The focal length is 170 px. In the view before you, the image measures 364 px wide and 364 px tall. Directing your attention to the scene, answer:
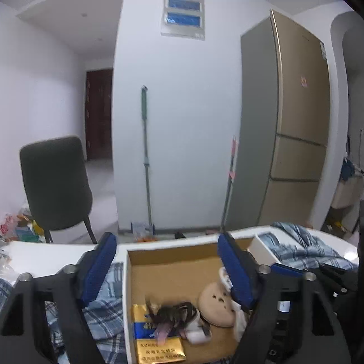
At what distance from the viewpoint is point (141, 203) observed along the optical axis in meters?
1.357

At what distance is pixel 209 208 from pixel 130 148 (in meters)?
0.825

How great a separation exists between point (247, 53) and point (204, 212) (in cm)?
136.5

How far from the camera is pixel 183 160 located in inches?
50.61

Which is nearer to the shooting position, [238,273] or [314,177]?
[238,273]

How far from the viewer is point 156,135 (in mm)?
1187

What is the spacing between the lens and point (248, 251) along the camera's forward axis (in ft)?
1.004

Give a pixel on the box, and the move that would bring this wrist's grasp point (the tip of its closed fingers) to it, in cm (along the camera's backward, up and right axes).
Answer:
(168, 252), offset (-13.4, -7.4, -1.0)

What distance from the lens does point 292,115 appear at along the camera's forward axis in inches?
30.00

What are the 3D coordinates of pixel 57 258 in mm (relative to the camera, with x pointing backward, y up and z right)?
(-243, -148, -237)

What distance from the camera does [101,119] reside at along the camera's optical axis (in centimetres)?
335.1

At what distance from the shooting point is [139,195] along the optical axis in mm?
1331

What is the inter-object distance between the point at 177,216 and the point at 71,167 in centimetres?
96.4

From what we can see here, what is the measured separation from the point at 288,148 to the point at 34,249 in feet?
3.750

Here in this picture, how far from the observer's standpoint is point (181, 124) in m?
1.190

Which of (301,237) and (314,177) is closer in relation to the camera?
(301,237)

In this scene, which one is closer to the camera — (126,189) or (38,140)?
(126,189)

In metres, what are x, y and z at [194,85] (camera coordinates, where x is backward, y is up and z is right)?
(-1.101, 0.699, 0.102)

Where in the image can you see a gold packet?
(153, 343)
